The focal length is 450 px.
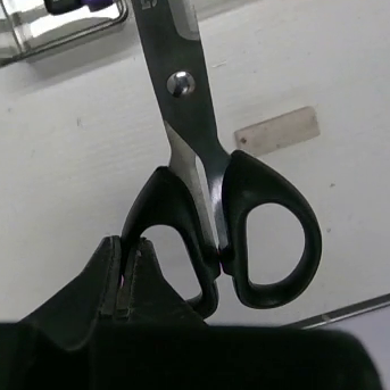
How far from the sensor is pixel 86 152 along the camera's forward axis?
1.018 feet

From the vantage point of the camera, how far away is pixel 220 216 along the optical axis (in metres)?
0.148

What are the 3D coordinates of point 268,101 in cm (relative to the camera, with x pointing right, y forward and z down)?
(5.0, 31.6, -6.4)

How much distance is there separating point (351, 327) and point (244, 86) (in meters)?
0.208

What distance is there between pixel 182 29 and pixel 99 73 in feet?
0.608

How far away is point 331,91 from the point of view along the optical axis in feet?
1.048

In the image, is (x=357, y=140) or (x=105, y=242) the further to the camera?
(x=357, y=140)

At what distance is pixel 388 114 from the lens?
328mm

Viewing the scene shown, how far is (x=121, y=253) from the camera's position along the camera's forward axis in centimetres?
12.6

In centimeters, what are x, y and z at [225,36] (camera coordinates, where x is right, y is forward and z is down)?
(2.0, 30.1, -10.5)

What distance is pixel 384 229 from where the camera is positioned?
1.155ft

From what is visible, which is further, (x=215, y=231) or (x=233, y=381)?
(x=215, y=231)

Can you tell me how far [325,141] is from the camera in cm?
32.9

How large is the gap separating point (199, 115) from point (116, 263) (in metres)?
0.052

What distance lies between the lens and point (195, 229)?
0.480 ft

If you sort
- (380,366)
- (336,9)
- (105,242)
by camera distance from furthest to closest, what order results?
(380,366)
(336,9)
(105,242)

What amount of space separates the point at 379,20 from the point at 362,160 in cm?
9.5
